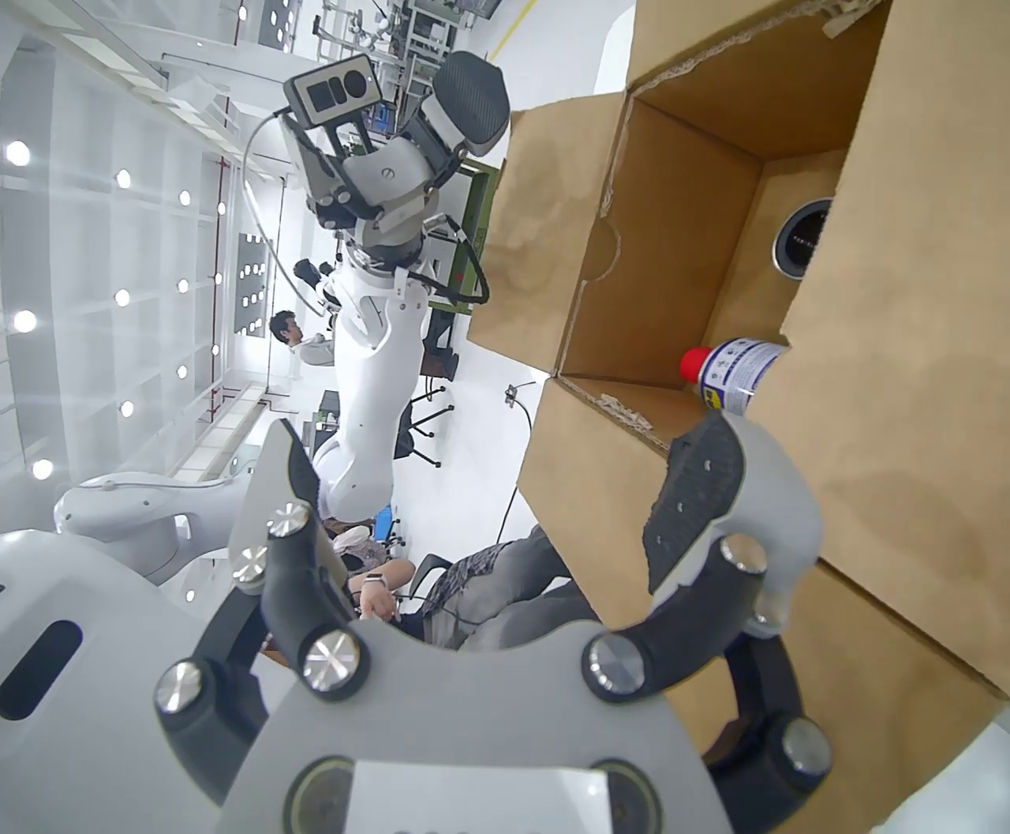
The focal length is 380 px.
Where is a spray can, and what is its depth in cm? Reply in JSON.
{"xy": [730, 366], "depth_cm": 27.4}
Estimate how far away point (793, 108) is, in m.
0.227
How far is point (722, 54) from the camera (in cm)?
20.0
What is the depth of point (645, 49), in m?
0.245
